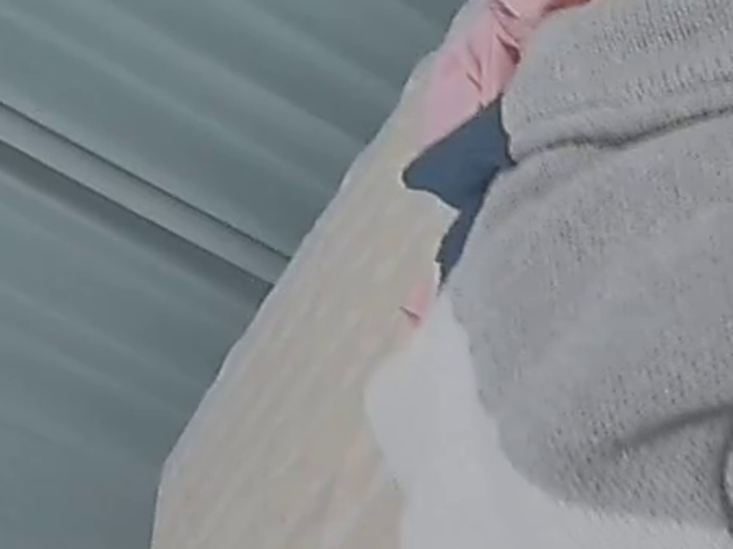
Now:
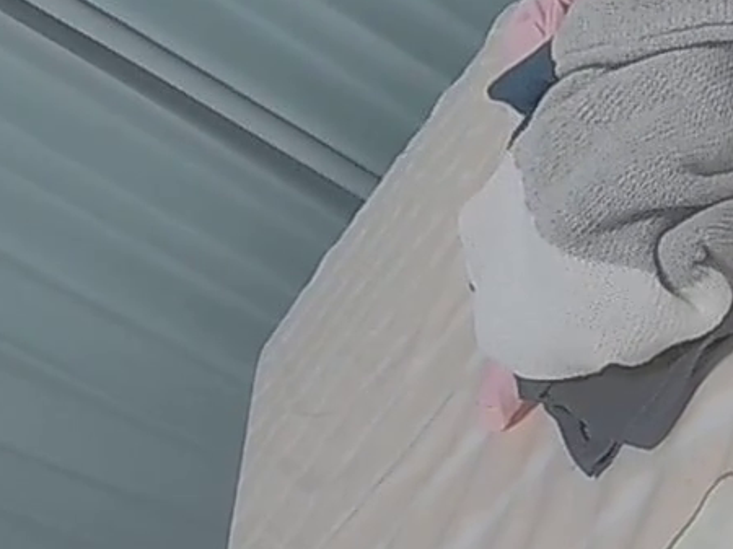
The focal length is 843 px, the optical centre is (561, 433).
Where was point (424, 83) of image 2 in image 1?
[335, 151]
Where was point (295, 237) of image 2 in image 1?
[199, 326]
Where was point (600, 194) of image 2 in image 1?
[617, 387]
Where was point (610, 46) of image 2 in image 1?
[609, 108]
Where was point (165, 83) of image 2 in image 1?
[43, 162]
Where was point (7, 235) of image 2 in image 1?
out of view
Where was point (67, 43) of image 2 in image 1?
out of view
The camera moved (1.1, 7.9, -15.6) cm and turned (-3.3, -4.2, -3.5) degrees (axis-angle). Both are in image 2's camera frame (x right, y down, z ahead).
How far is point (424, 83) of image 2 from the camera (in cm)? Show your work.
In image 1: (335, 151)
Lens distortion: too large to triangulate
Depth: about 133.4 cm
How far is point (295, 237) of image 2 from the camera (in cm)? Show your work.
In image 1: (199, 326)
Lens distortion: too large to triangulate
Depth: about 144.2 cm
